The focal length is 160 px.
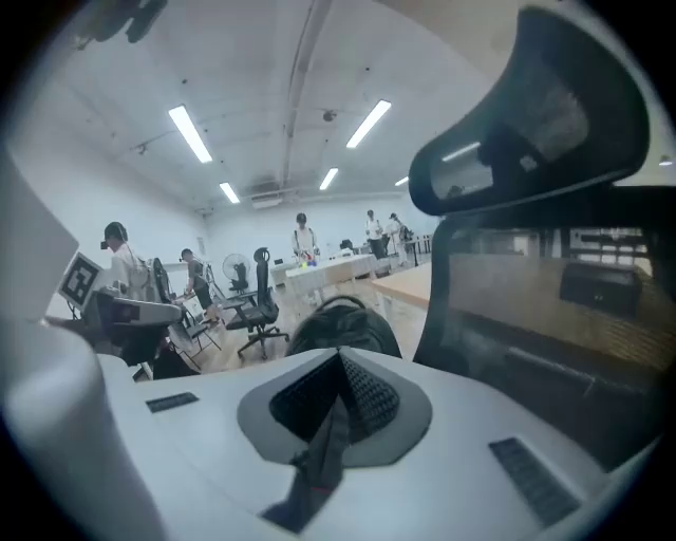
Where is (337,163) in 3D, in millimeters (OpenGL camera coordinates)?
(-46, 3416, -4633)

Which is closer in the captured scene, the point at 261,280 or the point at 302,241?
the point at 261,280

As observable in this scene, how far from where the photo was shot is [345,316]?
1.517ft

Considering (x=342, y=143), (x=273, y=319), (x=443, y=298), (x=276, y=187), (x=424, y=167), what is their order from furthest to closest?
1. (x=276, y=187)
2. (x=342, y=143)
3. (x=273, y=319)
4. (x=443, y=298)
5. (x=424, y=167)

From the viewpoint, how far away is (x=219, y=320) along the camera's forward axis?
8.631 feet

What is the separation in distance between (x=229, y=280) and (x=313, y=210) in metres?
3.799

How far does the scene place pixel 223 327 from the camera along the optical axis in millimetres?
2485

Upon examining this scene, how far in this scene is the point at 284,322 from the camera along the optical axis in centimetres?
240.1

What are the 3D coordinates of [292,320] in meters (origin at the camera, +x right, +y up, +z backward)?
(-0.748, -0.828, -2.440)

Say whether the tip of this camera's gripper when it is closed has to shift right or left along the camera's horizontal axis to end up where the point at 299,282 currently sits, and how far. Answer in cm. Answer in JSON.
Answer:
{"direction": "left", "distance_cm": 46.4}

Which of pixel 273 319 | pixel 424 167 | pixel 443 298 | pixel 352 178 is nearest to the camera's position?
pixel 424 167

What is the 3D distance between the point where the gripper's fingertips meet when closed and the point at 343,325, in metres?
0.365

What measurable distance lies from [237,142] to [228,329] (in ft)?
11.076

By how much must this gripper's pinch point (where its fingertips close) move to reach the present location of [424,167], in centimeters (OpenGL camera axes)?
(17.2, 24.9, -15.2)

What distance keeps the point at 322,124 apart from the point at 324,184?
1.768 m

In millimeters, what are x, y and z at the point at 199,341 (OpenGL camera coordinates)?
(-2160, -1128, -1883)

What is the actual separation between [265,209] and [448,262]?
229.24 inches

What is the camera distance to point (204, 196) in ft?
11.722

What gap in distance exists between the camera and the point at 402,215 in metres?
6.646

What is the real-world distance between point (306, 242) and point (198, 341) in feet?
8.243

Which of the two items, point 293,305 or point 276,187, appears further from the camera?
point 276,187

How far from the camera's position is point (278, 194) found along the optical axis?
4767 millimetres

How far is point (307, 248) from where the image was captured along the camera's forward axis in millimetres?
2783

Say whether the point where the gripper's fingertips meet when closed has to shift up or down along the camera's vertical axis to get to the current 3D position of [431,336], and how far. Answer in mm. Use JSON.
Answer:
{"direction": "down", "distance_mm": 124}

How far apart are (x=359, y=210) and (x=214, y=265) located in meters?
5.683

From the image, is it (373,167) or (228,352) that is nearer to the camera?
(228,352)

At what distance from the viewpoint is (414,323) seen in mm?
1717
